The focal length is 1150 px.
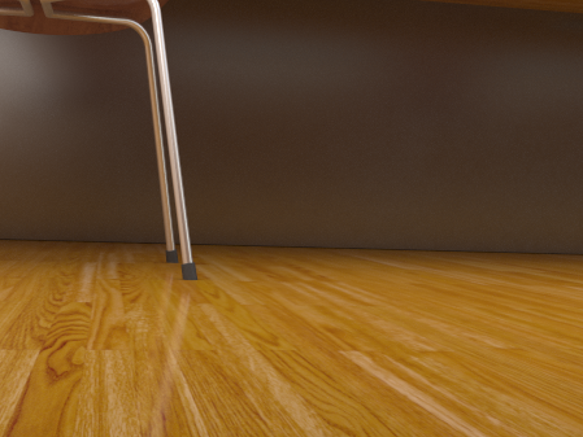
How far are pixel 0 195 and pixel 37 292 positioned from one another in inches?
51.4

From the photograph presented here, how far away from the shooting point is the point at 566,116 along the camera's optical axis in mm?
2592

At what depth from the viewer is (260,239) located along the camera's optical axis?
2.49m

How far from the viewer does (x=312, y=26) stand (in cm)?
250

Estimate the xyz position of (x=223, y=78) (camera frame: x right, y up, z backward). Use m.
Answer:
(-0.14, 0.30, -2.47)

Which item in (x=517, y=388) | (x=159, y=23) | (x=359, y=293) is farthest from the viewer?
(x=159, y=23)

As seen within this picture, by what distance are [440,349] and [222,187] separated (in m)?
1.72

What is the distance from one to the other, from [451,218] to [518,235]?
163 mm

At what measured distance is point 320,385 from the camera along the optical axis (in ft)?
2.02

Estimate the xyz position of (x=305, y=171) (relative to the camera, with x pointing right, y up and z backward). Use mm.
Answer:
(31, 101, -2502)

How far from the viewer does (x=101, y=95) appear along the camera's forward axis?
2.43 meters

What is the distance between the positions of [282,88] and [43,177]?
53 cm

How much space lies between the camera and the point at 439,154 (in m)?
2.55

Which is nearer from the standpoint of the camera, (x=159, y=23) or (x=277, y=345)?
(x=277, y=345)

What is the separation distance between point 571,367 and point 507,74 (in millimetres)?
1933

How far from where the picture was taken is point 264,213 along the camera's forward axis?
8.17ft

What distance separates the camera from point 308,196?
2503 millimetres

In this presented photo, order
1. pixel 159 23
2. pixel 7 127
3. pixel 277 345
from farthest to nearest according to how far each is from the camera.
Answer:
pixel 7 127
pixel 159 23
pixel 277 345

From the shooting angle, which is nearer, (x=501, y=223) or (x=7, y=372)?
(x=7, y=372)

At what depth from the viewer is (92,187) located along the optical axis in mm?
2434

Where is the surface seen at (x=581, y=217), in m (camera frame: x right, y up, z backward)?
(0.66, 0.00, -2.60)

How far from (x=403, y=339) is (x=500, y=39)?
184 centimetres

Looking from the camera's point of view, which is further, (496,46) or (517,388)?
(496,46)
